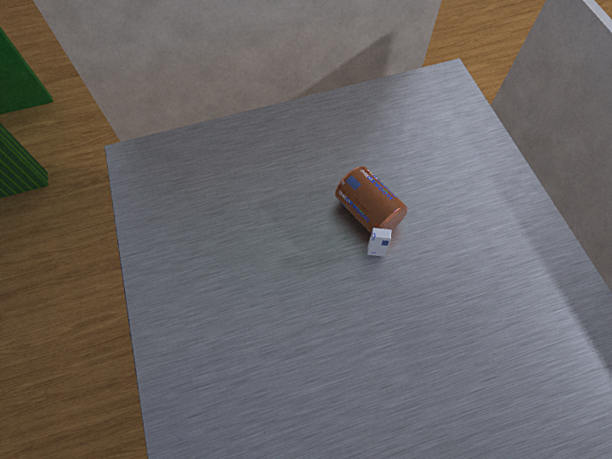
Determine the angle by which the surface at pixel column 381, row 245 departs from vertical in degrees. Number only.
0
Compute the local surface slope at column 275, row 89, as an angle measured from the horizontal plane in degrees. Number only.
90
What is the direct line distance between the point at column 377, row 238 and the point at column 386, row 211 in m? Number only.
0.049
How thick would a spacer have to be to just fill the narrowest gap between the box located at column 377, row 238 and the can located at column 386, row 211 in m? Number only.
0.005
